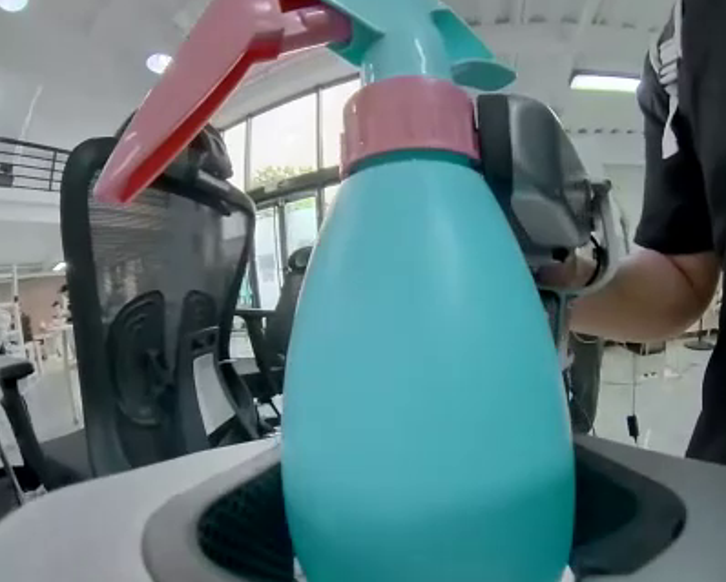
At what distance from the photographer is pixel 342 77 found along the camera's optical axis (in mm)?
4163

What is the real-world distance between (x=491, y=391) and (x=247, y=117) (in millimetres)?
6374

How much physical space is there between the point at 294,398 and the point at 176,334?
2.024 feet

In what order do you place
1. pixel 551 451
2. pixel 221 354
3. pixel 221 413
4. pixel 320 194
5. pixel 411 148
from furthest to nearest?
pixel 320 194, pixel 221 354, pixel 221 413, pixel 411 148, pixel 551 451

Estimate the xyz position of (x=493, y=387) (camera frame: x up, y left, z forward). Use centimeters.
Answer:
(-2.4, -3.1, 6.0)

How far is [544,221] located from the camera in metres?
0.07

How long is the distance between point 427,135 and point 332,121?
201.22 inches

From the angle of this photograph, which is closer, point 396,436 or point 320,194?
point 396,436

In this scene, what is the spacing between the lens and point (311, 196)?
464.9 centimetres

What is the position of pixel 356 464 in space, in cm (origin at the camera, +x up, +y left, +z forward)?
(-4.3, 0.3, 6.2)

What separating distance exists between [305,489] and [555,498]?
0.236 ft

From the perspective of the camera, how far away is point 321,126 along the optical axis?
14.415 feet

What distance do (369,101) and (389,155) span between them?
27mm

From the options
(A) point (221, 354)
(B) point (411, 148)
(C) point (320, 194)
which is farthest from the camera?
(C) point (320, 194)

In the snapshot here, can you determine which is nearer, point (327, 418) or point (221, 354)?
point (327, 418)

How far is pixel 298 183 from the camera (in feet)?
15.20

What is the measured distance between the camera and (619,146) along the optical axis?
2.71 metres

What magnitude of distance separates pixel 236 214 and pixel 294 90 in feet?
16.70

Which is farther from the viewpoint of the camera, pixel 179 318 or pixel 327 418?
pixel 179 318

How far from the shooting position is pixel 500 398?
0.194 ft

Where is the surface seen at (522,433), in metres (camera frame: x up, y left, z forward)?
(-0.037, -0.039, 0.057)

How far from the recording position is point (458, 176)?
0.08 m

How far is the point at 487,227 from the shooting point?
0.240 feet
